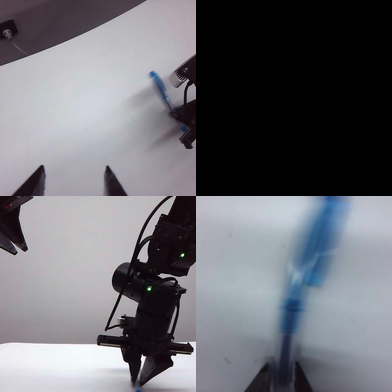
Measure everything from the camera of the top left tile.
sideways move to the pen seen at (160,90) = Right: 15.7 cm.
depth of the pen seen at (160,90) = 41.1 cm.
